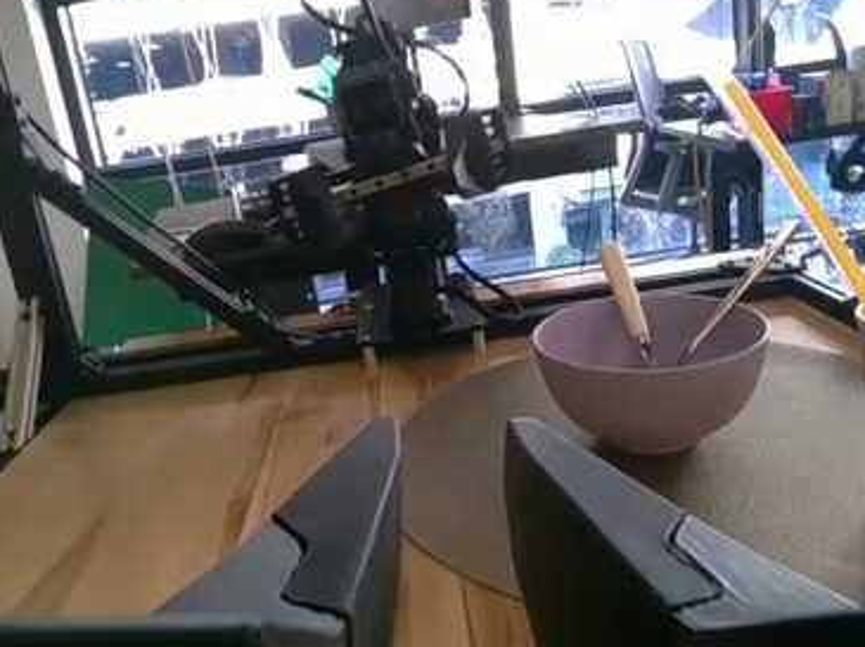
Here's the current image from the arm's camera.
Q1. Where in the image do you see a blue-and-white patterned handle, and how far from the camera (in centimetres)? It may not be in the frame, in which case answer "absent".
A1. absent

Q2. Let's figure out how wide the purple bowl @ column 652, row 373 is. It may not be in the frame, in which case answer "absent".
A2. The purple bowl @ column 652, row 373 has a width of 12.9 cm.

